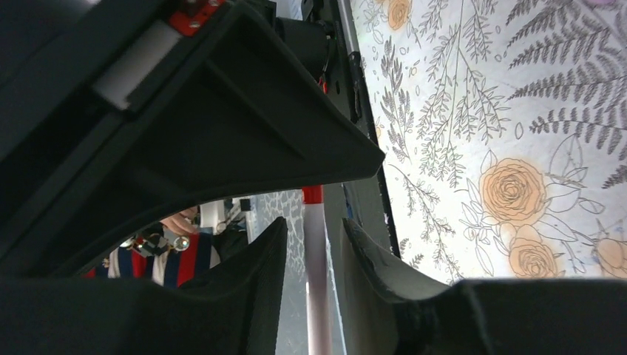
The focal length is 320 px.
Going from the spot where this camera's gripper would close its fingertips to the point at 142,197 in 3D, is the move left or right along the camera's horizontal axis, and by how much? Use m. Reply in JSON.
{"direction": "left", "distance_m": 0.049}

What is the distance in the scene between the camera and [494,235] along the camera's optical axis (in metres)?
0.20

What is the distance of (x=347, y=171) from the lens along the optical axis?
0.424 ft

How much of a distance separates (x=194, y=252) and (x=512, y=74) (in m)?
1.00

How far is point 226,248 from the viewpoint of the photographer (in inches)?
40.06

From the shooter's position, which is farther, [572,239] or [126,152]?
[572,239]

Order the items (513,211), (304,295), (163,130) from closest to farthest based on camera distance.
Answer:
(163,130), (513,211), (304,295)

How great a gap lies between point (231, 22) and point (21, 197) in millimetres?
74

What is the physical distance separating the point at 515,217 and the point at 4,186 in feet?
0.73

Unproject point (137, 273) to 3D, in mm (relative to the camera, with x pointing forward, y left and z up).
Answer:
(963, 544, -279)

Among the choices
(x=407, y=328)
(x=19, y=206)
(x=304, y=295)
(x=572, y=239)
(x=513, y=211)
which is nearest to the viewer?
(x=407, y=328)

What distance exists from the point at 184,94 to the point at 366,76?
24.2 cm

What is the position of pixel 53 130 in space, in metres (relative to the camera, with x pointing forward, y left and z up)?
(0.080, 0.067, 0.013)

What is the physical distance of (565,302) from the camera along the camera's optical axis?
3.2 cm

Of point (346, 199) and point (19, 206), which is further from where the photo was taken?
point (346, 199)

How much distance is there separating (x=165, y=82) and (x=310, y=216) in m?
0.08

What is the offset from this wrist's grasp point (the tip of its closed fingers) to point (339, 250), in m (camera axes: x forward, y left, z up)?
(0.221, -0.028, -0.062)

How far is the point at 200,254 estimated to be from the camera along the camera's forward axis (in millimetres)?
1008

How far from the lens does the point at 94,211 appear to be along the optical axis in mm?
87

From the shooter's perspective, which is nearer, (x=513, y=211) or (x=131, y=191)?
(x=131, y=191)

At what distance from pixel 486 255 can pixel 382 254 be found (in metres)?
0.14

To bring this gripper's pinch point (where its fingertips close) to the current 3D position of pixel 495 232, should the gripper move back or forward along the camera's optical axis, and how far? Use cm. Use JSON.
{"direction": "forward", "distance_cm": 4.9}

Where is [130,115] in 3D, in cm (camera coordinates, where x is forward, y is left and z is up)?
(8.6, 5.0, 1.8)

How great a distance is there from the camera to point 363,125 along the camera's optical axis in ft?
1.05

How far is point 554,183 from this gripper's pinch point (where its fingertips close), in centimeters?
12.8

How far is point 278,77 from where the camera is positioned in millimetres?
118

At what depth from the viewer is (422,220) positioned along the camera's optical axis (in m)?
0.26
